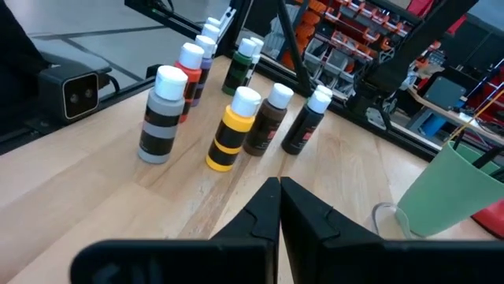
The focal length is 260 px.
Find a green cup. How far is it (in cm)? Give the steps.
Location: (453, 189)
Endpoints: (433, 159), (465, 218)
Span in the image = √((465 - 433)² + (218 - 159)²) = 67 px
Physical span ≈ 8.0 cm
Distance from the camera = focal length × physical span / span in the image = 260 × 8.0 / 67 = 31.0 cm
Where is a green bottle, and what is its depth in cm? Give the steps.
Location: (242, 57)
Endpoints: (229, 94), (249, 40)
Span in the image = √((249 - 229)² + (94 - 40)²) = 58 px
Physical span ≈ 9.9 cm
Distance from the camera = focal length × physical span / span in the image = 260 × 9.9 / 58 = 44.4 cm
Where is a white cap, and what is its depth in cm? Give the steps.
Location: (170, 83)
Endpoints: (165, 99), (174, 67)
Span in the image = √((174 - 165)² + (99 - 67)²) = 33 px
Physical span ≈ 3.0 cm
Distance from the camera = focal length × physical span / span in the image = 260 × 3.0 / 33 = 23.6 cm
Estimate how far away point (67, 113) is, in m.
0.250
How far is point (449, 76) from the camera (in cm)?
181.4
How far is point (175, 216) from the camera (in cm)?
23.0
